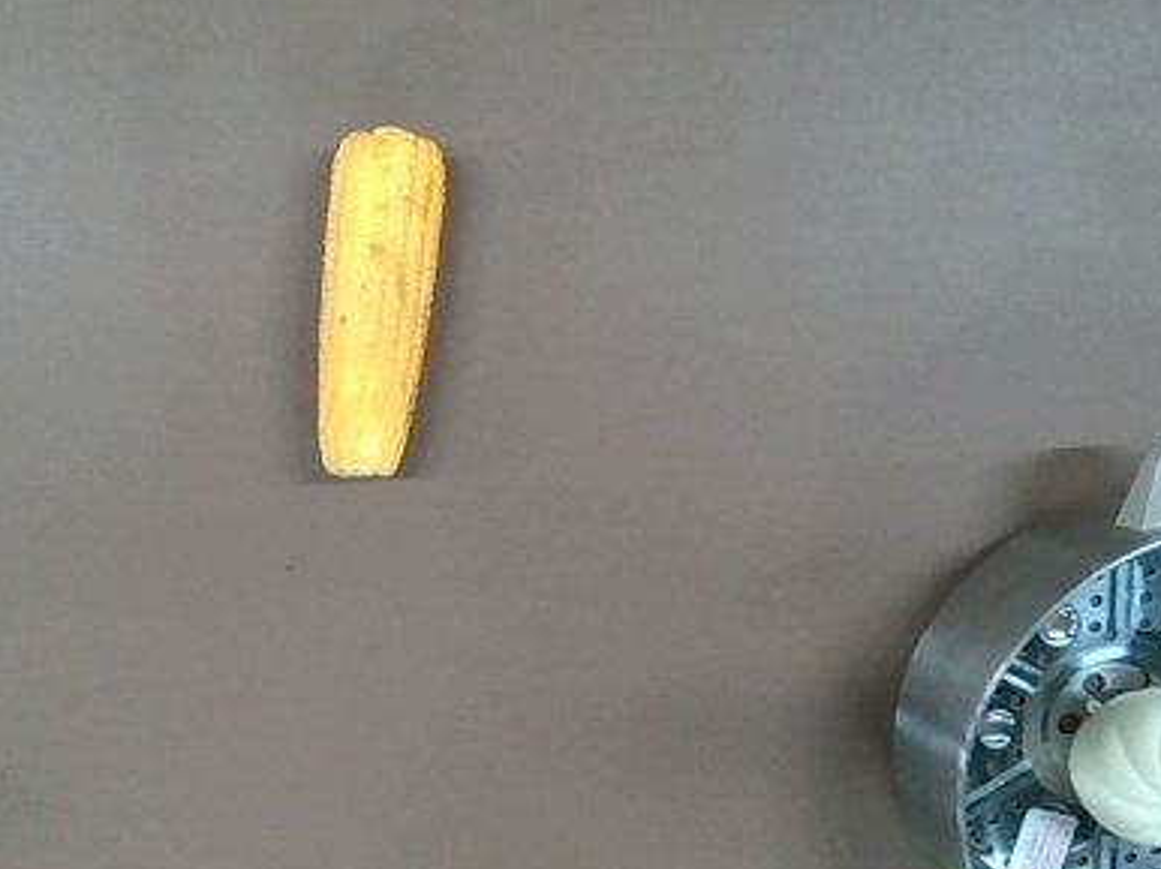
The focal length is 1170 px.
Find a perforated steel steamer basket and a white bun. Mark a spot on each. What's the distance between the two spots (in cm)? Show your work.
Perforated steel steamer basket: pixel (945, 705), depth: about 54.7 cm
White bun: pixel (1153, 759), depth: about 55.9 cm
Offset in the image plane: about 11.1 cm
Depth offset = 55.9 - 54.7 = 1.2 cm
Distance = sqrt(offset in the image plane^2 + depth offset^2) = sqrt(11.1^2 + 1.2^2) = 11.2 cm
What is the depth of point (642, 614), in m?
0.590
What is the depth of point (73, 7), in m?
0.530
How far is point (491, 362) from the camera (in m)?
0.564
